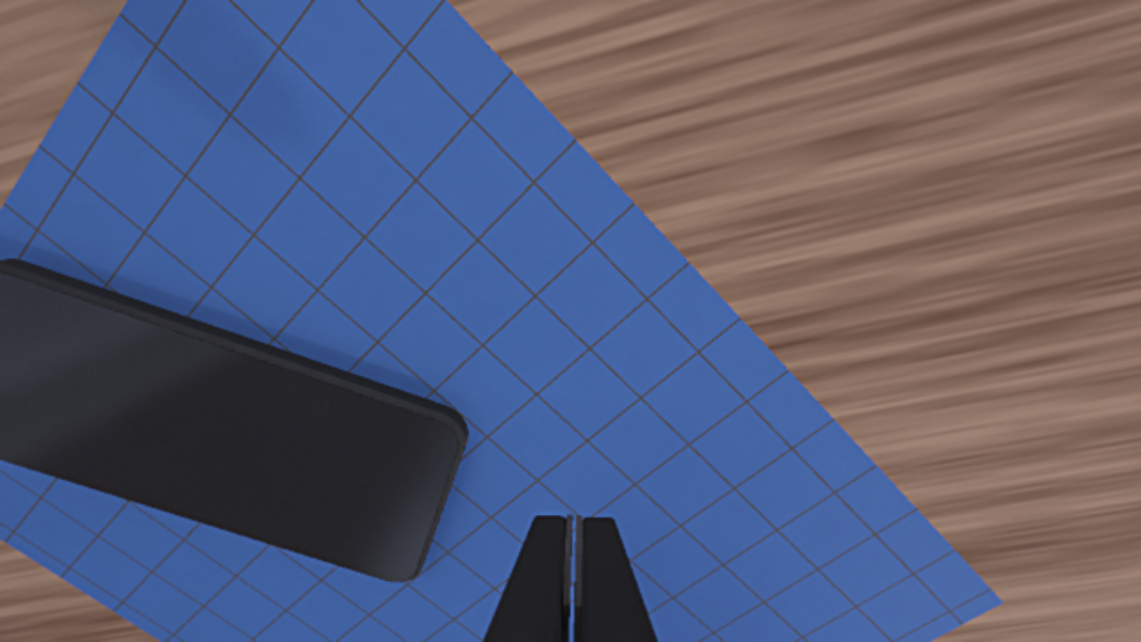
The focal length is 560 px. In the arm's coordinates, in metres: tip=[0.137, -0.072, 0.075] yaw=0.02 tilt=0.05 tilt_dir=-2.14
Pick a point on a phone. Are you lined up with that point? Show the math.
Phone: pixel (220, 427)
Where the gripper would land: (581, 404)
Gap right in the picture: about -0.116 m
Gap up in the picture: about -0.010 m
Picture right, in the arm's axes = (cos(yaw), sin(yaw)) = (cos(0.02), sin(0.02)) = (1.000, 0.020)
Picture up, in the arm's axes = (-sin(yaw), cos(yaw)) = (-0.020, 1.000)
Move = gap right * picture right + gap up * picture up = -0.116 * (1.000, 0.020) + (-0.010) * (-0.020, 1.000) = (-0.116, -0.012) m
Goal = tip + move = (0.137, -0.072) + (-0.116, -0.012) = (0.021, -0.084) m
Distance to move = sqrt((-0.116)^2 + (-0.012)^2) = 0.117 m
Lined up (within 0.02 m)? 0.117 >= 0.02, so no
